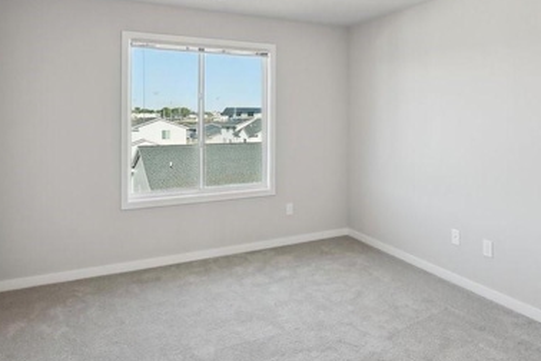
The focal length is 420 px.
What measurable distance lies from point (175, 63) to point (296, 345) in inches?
110

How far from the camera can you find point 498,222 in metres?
3.26

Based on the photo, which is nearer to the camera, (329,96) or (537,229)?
(537,229)

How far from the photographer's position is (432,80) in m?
3.71

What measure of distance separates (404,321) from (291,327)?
790 mm

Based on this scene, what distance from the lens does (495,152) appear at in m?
3.22

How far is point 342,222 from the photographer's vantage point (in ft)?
16.7

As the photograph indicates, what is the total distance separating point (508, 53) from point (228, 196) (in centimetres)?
284

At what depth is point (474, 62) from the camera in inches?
129

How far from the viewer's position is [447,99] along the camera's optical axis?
11.8ft

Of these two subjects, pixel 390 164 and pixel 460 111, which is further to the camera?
pixel 390 164

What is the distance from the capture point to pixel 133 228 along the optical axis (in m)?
4.01

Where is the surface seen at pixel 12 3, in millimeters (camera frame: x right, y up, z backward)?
(-2111, 1452, -3331)

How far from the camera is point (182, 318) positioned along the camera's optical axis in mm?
3101

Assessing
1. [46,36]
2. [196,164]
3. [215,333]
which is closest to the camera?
[215,333]

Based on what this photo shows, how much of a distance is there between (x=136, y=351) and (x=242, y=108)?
260 centimetres

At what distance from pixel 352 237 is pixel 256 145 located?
61.7 inches

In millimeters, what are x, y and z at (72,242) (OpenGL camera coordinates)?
(-1731, -528, -3787)

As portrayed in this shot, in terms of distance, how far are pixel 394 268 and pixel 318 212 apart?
1173 mm

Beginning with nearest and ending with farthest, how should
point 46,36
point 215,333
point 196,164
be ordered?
point 215,333, point 46,36, point 196,164

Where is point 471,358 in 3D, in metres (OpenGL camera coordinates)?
(1.18, -1.03, -2.56)

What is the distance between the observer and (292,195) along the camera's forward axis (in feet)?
15.6
